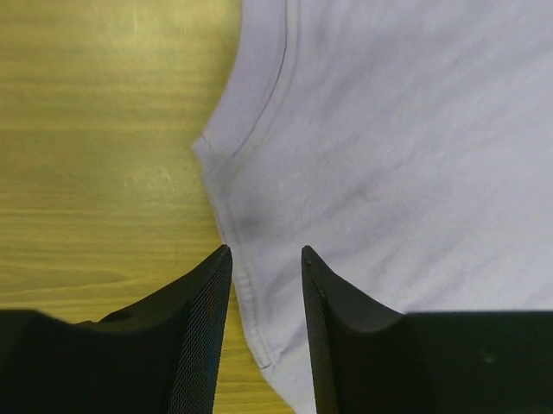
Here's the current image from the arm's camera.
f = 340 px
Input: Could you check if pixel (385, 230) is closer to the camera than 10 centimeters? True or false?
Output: false
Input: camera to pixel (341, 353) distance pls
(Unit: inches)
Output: roughly 2.2 inches
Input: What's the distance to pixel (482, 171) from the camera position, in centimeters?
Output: roughly 17.3 centimeters
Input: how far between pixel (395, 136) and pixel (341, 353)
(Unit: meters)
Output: roughly 0.132 meters
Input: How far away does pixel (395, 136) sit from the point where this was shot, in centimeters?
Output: roughly 16.4 centimeters
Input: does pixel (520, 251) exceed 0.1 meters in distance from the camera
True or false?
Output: true
